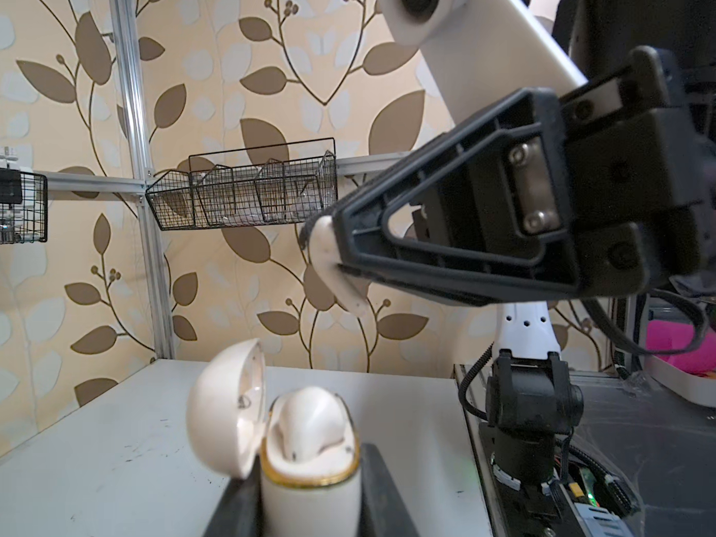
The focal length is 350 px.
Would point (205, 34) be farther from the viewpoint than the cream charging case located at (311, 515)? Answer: yes
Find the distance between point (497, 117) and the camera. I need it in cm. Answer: About 13.5 cm from the camera.
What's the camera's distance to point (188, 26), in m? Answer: 0.735 m, roughly.
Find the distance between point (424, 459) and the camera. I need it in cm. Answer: I'd say 47.9 cm.
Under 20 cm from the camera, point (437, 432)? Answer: no
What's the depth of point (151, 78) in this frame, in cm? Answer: It's roughly 76.7 cm from the lens.
